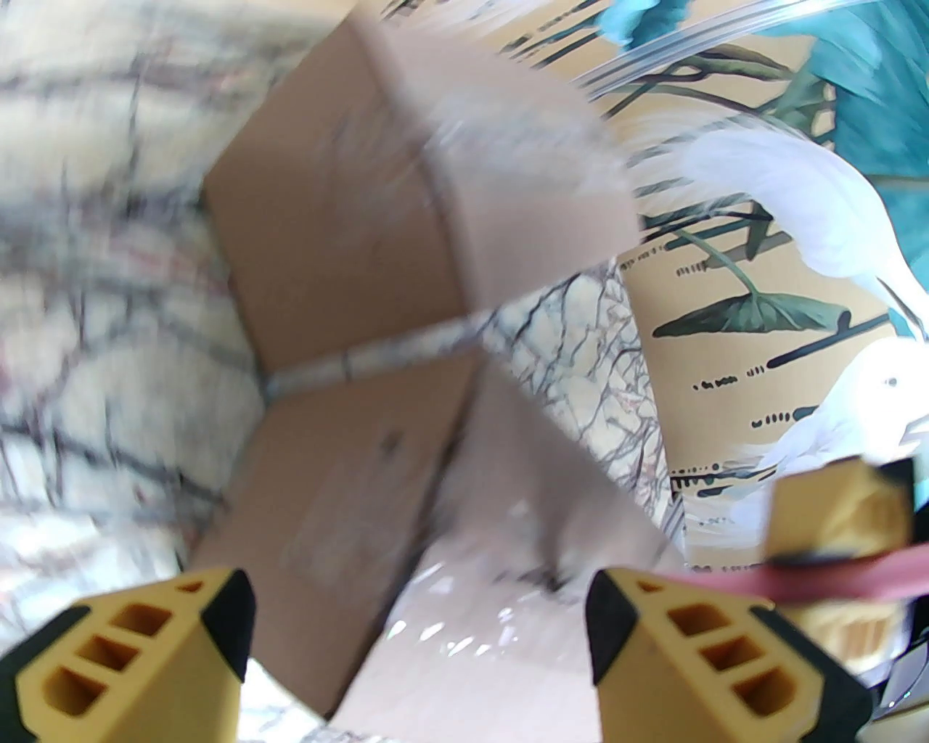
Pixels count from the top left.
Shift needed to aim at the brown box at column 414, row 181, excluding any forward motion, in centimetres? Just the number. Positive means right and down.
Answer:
(+0.7, -6.3)
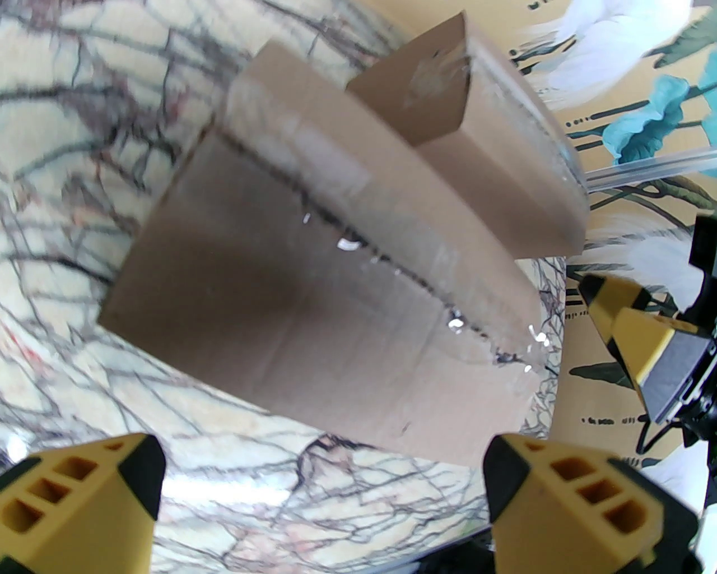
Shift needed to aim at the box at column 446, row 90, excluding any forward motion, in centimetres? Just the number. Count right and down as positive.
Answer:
(+9.7, -9.4)
